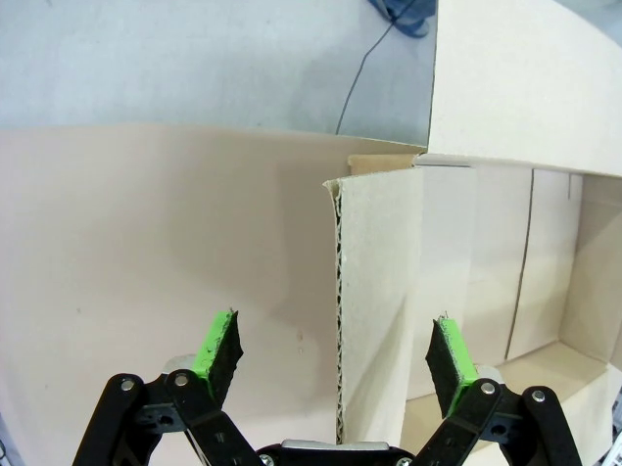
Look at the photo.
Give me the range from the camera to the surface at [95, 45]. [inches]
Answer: 9.2 in, roughly.
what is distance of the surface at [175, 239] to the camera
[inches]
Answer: 10.1 in or so.
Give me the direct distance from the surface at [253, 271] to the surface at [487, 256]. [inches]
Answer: 9.6 in
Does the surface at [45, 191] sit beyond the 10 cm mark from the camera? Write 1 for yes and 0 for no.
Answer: 1
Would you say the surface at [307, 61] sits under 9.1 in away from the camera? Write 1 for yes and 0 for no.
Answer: 0
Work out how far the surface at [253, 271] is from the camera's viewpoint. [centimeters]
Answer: It's roughly 28.0 cm from the lens.
